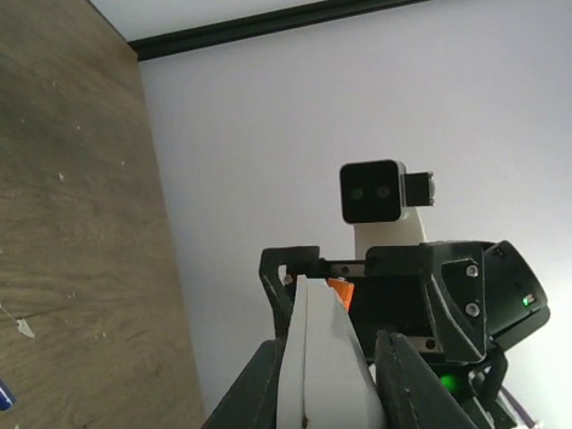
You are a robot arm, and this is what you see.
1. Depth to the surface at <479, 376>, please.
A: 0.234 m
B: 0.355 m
B
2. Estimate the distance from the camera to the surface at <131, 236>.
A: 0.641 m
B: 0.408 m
A
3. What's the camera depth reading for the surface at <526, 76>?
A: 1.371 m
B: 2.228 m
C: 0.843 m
C
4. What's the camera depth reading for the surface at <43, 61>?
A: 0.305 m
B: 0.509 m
B
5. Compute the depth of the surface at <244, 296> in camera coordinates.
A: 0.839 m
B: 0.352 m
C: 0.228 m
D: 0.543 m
A
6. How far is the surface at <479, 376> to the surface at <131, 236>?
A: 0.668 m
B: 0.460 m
B
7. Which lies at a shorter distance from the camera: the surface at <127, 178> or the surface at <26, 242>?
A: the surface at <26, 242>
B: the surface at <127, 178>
A
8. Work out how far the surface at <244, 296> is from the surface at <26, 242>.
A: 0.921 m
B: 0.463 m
B
